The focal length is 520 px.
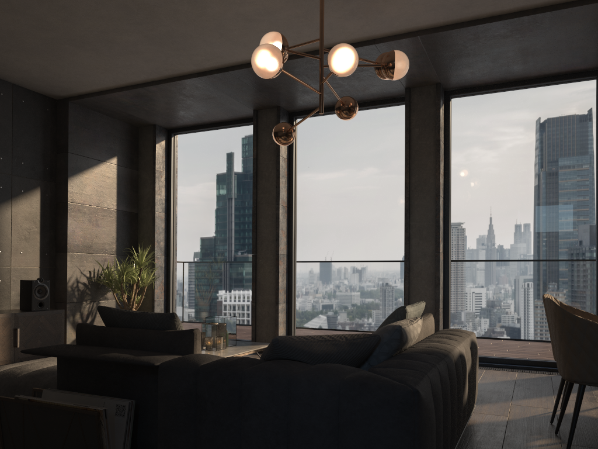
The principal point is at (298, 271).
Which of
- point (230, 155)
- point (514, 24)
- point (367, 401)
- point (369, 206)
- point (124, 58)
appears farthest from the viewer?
point (230, 155)

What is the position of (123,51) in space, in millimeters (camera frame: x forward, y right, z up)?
(4875, -1659, 2084)

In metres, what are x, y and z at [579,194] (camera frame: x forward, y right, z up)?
(5.19, 2.82, 0.77)

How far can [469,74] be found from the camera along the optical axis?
5.26m

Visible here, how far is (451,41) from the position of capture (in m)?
4.51

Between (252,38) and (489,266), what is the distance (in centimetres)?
332

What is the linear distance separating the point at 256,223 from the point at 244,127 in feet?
4.54

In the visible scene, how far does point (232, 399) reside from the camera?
6.68 feet

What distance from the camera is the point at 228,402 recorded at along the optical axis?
2.04m

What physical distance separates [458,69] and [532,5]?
116 cm

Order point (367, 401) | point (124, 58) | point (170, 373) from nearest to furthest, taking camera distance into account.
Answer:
point (367, 401), point (170, 373), point (124, 58)

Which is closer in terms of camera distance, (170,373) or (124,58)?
(170,373)

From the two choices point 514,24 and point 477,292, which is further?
point 477,292

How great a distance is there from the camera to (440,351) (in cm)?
250

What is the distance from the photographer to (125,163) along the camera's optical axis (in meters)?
7.02

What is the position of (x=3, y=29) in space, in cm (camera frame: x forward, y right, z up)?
(446, -256, 209)

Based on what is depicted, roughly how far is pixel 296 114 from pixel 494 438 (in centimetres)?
468

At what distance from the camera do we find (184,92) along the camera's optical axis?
230 inches

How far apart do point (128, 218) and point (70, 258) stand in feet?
3.67

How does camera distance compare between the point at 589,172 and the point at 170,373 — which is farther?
the point at 589,172

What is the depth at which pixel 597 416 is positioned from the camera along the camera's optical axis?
3.53 meters

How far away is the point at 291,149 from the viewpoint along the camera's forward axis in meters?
6.50

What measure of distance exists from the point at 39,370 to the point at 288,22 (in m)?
3.27
